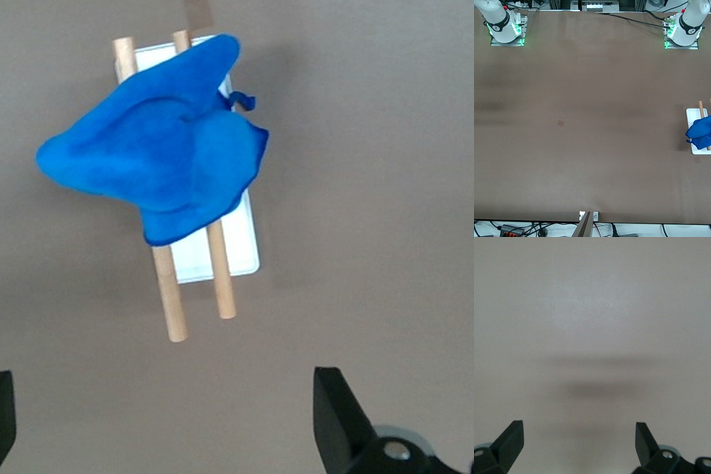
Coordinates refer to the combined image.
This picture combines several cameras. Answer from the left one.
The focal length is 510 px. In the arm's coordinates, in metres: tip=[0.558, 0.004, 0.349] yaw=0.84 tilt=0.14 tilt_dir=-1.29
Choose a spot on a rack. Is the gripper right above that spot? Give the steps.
Rack: pixel (237, 247)
Spot straight below the gripper: (206, 208)
Error right in the picture ≈ 0.024 m
Error up in the picture ≈ -0.071 m
Picture right, in the arm's axes = (cos(yaw), sin(yaw)) = (cos(0.84), sin(0.84)) = (0.667, 0.745)
Picture up, in the arm's axes = (-sin(yaw), cos(yaw)) = (-0.745, 0.667)
Move = error right × picture right + error up × picture up = 0.024 × (0.667, 0.745) + (-0.071) × (-0.745, 0.667) = (0.069, -0.029) m
Target = tip + move = (0.558, 0.004) + (0.069, -0.029) = (0.627, -0.025) m
Distance to move = √(0.069² + (-0.029)²) = 0.075 m
Lined up (within 0.02 m)? 0.075 ≥ 0.02, so no
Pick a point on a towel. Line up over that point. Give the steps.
Towel: pixel (157, 147)
Spot straight below the gripper: (206, 208)
Error right in the picture ≈ -0.031 m
Error up in the picture ≈ 0.051 m
Picture right, in the arm's axes = (cos(yaw), sin(yaw)) = (cos(0.84), sin(0.84)) = (0.667, 0.745)
Picture up, in the arm's axes = (-sin(yaw), cos(yaw)) = (-0.745, 0.667)
Move = error right × picture right + error up × picture up = -0.031 × (0.667, 0.745) + 0.051 × (-0.745, 0.667) = (-0.059, 0.011) m
Target = tip + move = (0.558, 0.004) + (-0.059, 0.011) = (0.499, 0.015) m
Distance to move = √((-0.059)² + 0.011²) = 0.060 m
Lined up before the move (within 0.02 m)? 0.060 ≥ 0.02, so no
